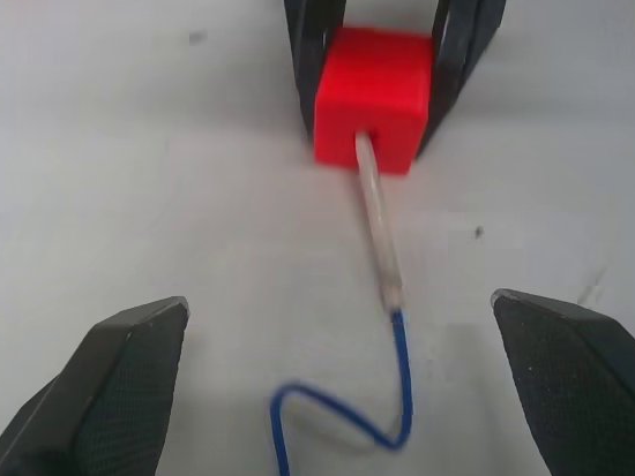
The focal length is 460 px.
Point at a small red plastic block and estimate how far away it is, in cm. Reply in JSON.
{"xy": [375, 80], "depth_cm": 12.0}
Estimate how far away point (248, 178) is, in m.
0.14
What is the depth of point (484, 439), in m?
0.11
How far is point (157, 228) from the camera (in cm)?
13.5
